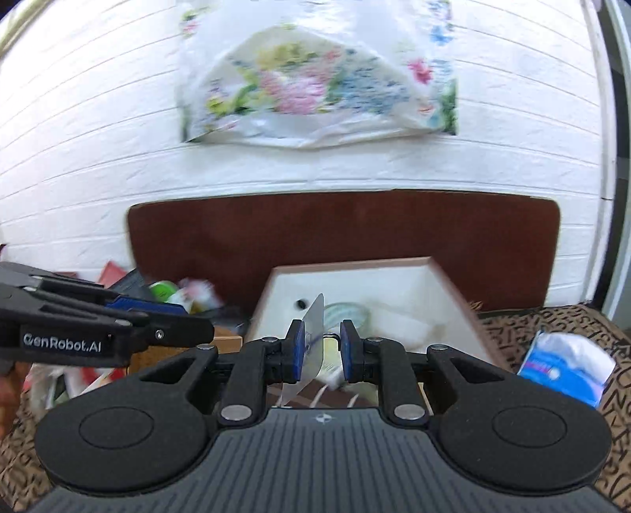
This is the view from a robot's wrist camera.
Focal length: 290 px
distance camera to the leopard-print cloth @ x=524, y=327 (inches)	18
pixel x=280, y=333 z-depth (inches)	19
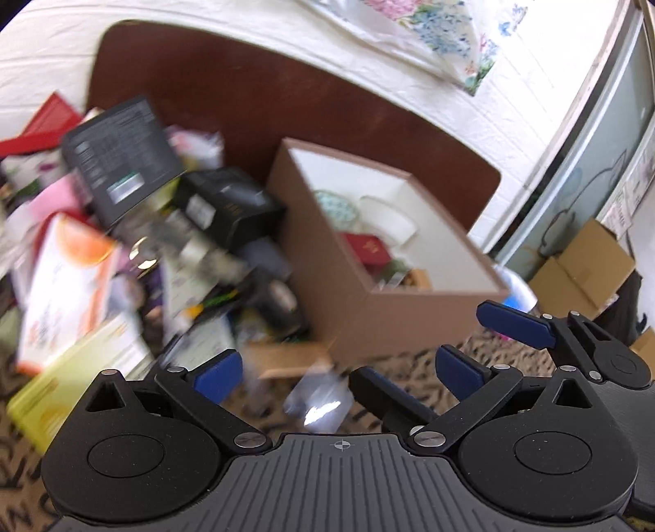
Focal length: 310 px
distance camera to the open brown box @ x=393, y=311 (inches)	11
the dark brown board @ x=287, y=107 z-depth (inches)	16
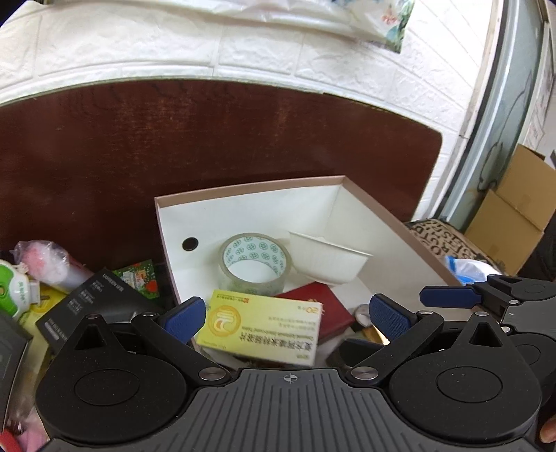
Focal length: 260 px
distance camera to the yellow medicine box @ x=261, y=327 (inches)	10
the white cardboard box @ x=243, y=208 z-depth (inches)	12
